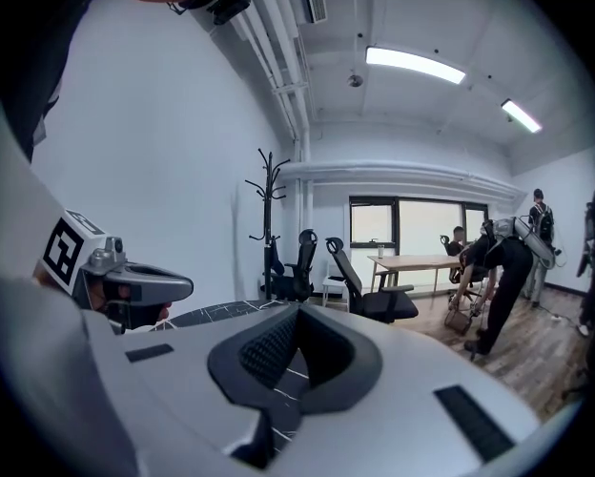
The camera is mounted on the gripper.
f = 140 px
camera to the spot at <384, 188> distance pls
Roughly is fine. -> 216 centimeters
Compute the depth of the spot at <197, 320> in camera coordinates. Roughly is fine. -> 47 centimeters
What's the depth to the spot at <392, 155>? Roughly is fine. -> 189 centimeters
